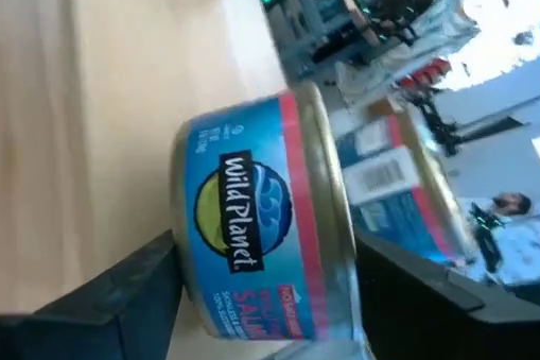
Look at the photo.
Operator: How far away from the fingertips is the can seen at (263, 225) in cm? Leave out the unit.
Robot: 2.8
